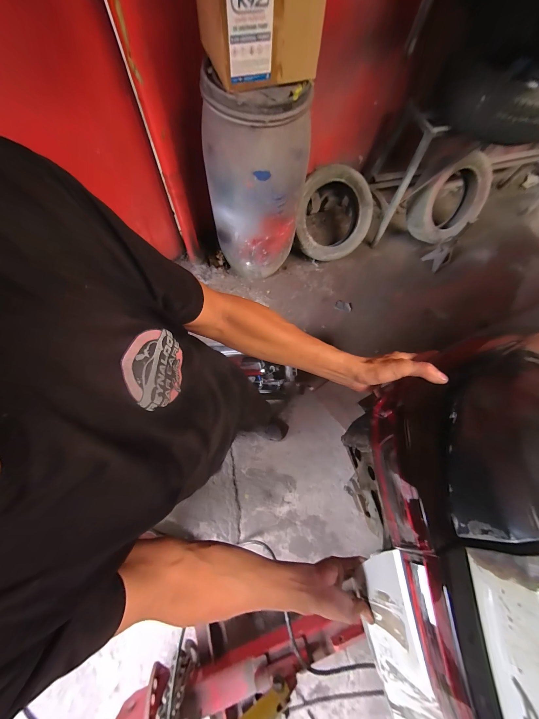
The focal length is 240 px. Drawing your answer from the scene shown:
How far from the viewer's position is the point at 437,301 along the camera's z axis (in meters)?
1.70

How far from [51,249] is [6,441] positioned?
12.6 cm

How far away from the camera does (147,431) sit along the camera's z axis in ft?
0.79

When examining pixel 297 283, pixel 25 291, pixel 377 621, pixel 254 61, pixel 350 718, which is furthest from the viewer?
pixel 297 283

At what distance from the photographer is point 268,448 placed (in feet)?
4.31

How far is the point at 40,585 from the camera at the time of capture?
166mm

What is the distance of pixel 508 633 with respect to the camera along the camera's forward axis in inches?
9.08

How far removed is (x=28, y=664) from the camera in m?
0.17

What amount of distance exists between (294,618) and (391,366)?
4.045ft

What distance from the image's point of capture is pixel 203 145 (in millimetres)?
1009

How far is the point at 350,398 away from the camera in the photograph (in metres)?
1.38

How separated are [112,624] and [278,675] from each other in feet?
3.41

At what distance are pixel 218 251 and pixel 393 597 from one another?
1756 mm

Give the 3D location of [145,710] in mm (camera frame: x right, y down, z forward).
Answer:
(-403, 1143, 793)

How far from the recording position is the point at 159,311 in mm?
258

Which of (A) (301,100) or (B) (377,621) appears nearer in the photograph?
(B) (377,621)

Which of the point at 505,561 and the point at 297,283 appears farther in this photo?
the point at 297,283

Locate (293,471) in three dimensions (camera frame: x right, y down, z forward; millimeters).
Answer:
(129, 591, 1289)

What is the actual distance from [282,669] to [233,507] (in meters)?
0.55

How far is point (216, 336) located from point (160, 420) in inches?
7.22

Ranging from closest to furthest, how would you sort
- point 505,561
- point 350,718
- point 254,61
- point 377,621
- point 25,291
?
1. point 25,291
2. point 505,561
3. point 377,621
4. point 254,61
5. point 350,718

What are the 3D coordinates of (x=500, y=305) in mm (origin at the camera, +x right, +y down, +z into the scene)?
(1691, -393, 1780)

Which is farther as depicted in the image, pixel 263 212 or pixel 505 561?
pixel 263 212
